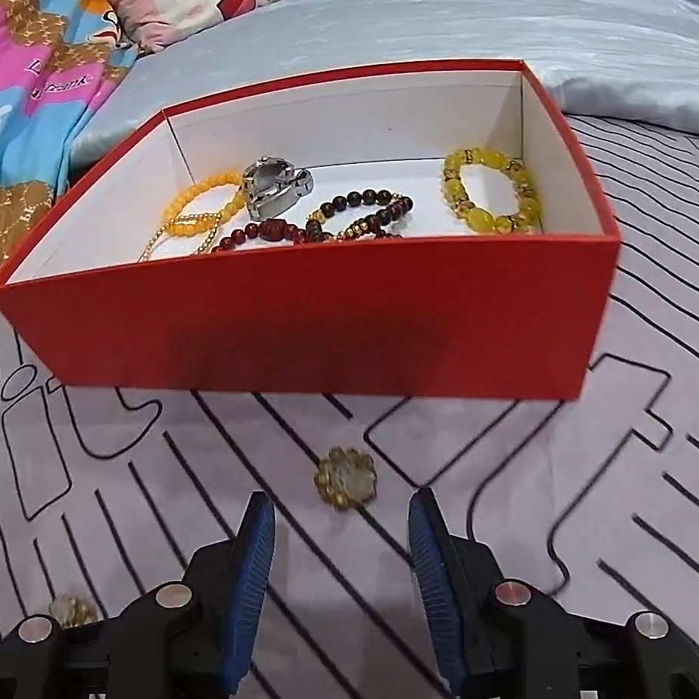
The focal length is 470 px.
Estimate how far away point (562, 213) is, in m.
0.156
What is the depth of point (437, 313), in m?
0.125
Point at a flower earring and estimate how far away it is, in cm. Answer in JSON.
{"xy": [346, 476], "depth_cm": 14.1}
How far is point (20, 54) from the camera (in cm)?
42.3
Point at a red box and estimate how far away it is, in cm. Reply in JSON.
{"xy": [307, 341], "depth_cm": 14.5}
